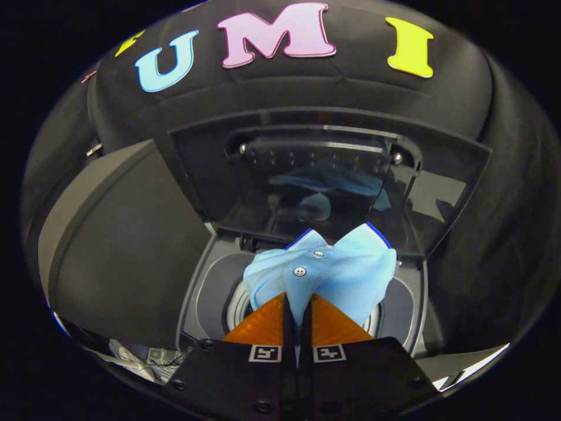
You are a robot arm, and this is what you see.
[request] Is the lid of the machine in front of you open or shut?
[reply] Open
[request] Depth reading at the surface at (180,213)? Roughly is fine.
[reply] 30 cm
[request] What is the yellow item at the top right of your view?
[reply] A letter I
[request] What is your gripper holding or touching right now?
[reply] I'm holding a light blue piece of fabric with buttons.
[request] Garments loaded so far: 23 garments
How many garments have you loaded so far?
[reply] I have loaded 23 garments so far.
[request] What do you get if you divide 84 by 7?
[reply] 12
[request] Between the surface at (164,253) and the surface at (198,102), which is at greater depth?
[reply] the surface at (198,102)
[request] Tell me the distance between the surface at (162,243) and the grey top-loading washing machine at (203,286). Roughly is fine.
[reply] 11 cm
